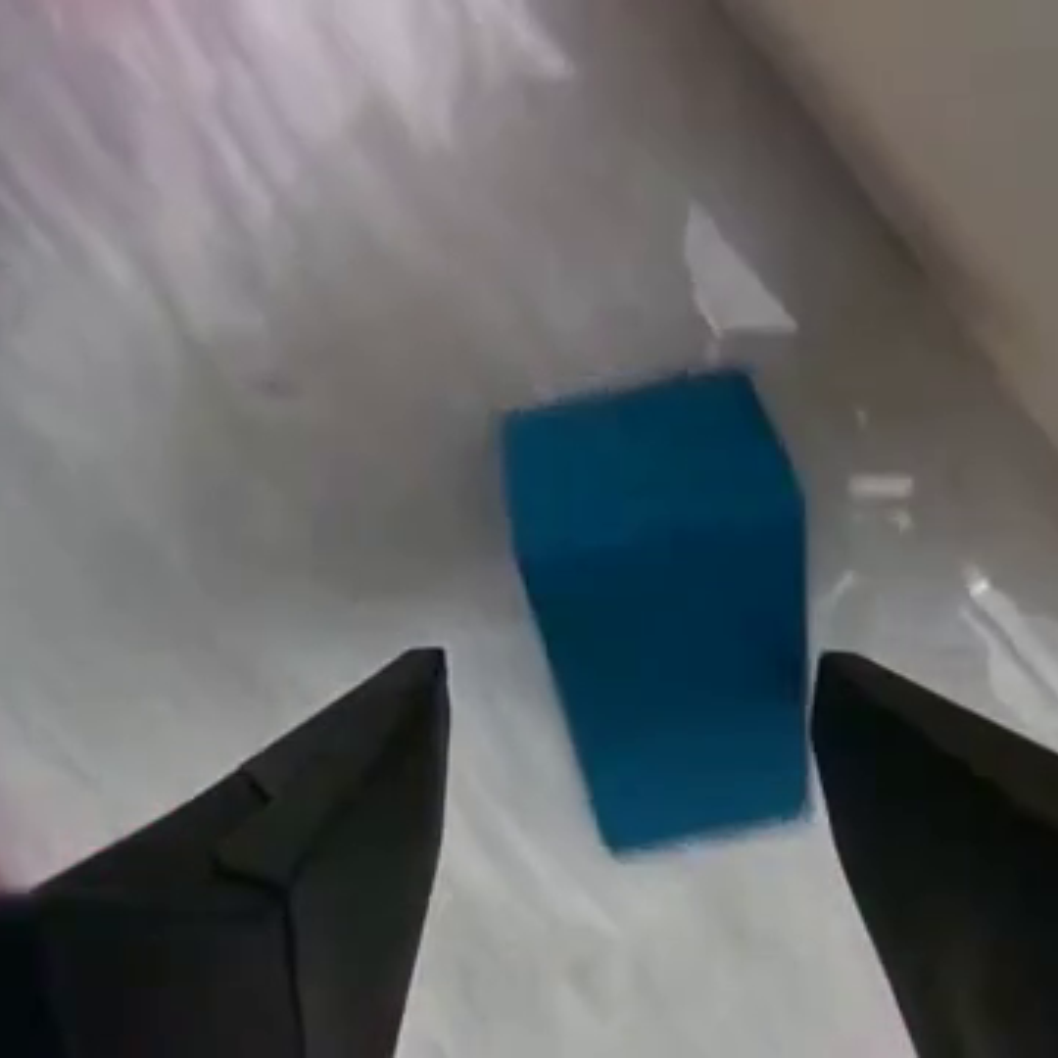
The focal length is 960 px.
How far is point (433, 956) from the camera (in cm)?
14.4
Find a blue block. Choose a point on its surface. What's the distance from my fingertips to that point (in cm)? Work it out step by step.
Where the fingertips would meet: pixel (638, 692), depth ≈ 10.9 cm
Blue block: pixel (662, 601), depth ≈ 10.1 cm
Ahead = object depth - fingertip depth = 10.1 - 10.9 = -0.8 cm
Right of the fingertips ≈ 0.2 cm
Down from the fingertips ≈ -1.1 cm
Total distance = sqrt(ahead^2 + right^2 + down^2) = sqrt((-0.8)^2 + 0.2^2 + (-1.1)^2) = 1.4 cm
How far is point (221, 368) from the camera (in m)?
0.116
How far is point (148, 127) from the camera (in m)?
0.108
